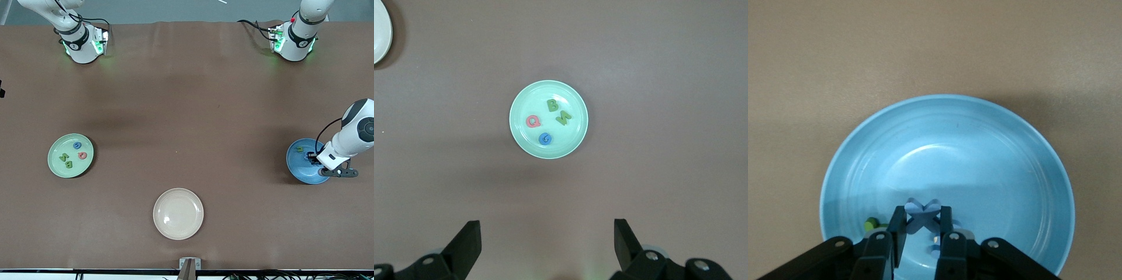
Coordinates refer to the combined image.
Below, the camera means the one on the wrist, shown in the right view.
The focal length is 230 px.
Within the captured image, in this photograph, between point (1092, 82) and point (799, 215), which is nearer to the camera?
point (1092, 82)

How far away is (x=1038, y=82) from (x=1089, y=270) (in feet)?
0.582

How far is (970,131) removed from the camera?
0.184 meters

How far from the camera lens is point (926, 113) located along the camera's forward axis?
17.9 cm

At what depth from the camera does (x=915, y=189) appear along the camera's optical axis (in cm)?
19.8

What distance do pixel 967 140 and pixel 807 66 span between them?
0.493 ft

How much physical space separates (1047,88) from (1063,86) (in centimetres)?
1.2

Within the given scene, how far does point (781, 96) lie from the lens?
198mm

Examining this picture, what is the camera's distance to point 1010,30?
17.9 centimetres

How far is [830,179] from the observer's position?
0.180 metres

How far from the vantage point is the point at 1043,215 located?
0.186 meters

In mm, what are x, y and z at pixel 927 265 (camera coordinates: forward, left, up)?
(208, 9, -114)

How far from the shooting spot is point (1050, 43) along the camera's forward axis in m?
0.179

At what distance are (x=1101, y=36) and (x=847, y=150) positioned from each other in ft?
0.716

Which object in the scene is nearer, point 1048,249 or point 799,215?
point 1048,249

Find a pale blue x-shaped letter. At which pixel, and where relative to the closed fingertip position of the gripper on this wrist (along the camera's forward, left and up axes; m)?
[922,215], offset (-0.014, -0.001, 0.014)

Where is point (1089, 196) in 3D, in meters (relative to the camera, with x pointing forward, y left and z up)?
(0.195, -0.133, -0.047)

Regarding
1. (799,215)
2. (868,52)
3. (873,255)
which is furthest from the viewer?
(799,215)
